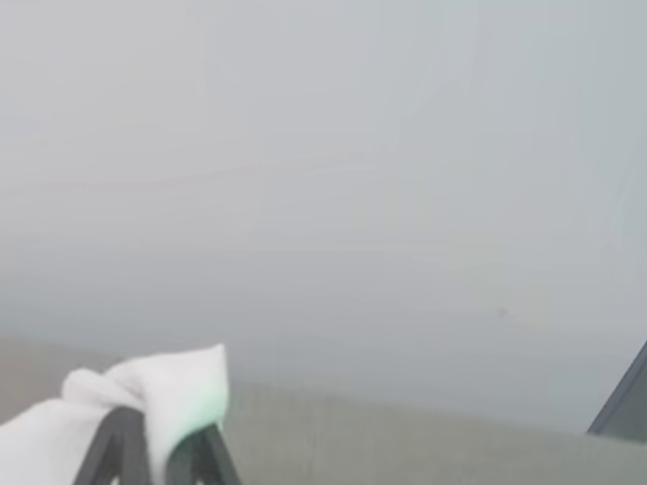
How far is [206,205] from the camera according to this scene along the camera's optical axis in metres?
0.56

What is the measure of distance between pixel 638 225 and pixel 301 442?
0.27 m

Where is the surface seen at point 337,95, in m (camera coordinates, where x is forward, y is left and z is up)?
(0.497, -0.007, 0.090)

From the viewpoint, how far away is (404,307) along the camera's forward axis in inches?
24.41

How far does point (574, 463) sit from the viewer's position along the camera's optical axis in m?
0.44

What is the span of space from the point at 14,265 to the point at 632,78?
44.9 centimetres

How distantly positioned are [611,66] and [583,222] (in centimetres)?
11.6

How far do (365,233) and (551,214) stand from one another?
0.12 metres

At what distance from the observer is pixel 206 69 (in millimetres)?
485

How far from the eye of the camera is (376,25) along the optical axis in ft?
1.53

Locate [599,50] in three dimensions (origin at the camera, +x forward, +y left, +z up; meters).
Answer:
(0.474, -0.148, 0.105)

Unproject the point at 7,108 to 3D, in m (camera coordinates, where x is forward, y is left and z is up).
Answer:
(0.505, 0.215, 0.094)

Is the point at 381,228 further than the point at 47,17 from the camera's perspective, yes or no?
Yes

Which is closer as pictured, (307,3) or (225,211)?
(307,3)

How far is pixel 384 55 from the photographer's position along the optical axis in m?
0.48

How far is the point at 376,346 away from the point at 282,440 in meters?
0.23

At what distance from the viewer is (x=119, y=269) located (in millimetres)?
601

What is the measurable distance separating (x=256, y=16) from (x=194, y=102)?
0.07m

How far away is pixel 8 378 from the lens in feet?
1.35

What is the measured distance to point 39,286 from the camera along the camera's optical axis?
1.997 feet
